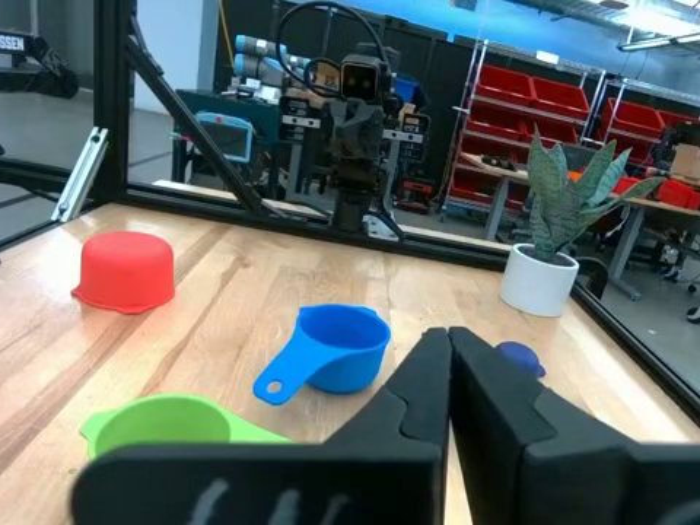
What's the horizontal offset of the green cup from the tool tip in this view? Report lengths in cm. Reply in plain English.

In the left-right direction, the green cup is displaced from the claw by 14.8 cm left.

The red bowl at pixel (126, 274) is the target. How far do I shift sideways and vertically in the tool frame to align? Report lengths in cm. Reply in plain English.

The sideways and vertical offset from the gripper's axis to the red bowl at pixel (126, 274) is 25.6 cm left and 10.1 cm down.

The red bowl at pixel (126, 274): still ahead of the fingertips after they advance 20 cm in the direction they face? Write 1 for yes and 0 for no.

1

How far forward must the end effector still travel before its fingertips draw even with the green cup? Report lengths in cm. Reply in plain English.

The gripper's remaining advance to be level with the green cup is 13.4 cm.

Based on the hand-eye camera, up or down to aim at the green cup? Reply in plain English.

In the wrist camera image, pointing straight at the green cup requires the gripper to move down.

